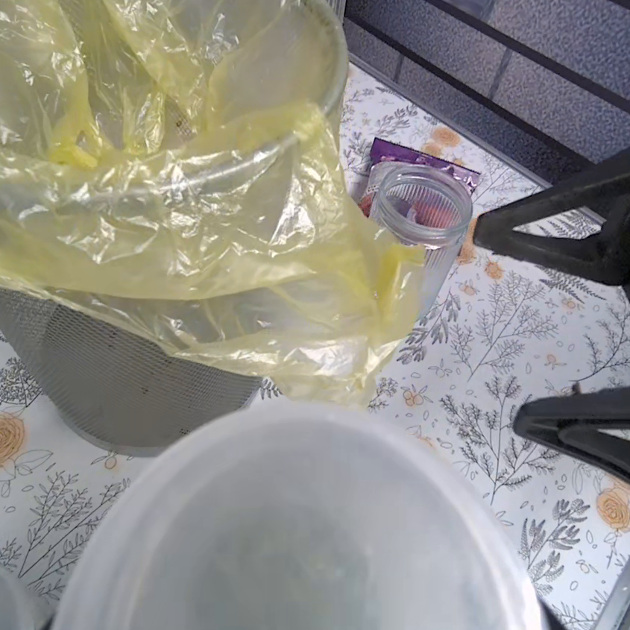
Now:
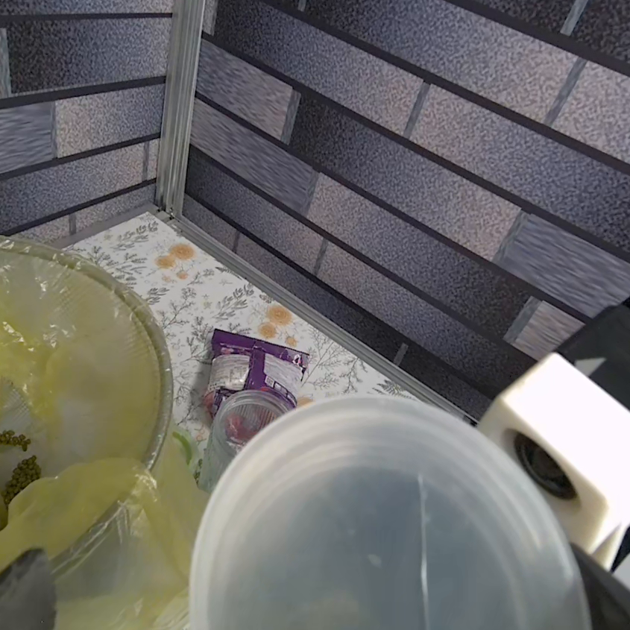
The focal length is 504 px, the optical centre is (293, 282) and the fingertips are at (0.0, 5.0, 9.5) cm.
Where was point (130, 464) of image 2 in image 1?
[304, 102]
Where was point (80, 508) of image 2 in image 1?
[249, 131]
